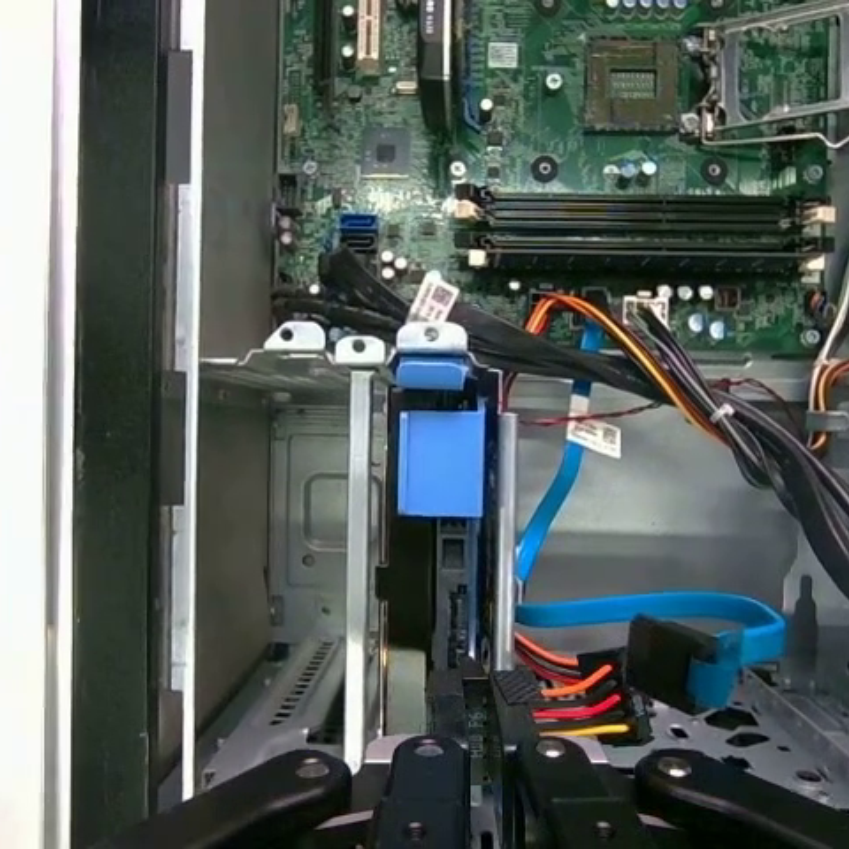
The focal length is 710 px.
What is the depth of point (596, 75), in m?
0.311
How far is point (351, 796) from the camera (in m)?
0.107
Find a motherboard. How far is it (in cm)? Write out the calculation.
Location: (513, 149)
Opposite edges: (278, 177), (825, 177)
Size in pixels = 825 - 278 = 547 px
Actual size ≈ 24.1 cm
Depth = focal length · actual size / size in pixels = 710 · 24.1 / 547 = 31.3 cm
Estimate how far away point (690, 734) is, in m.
0.263
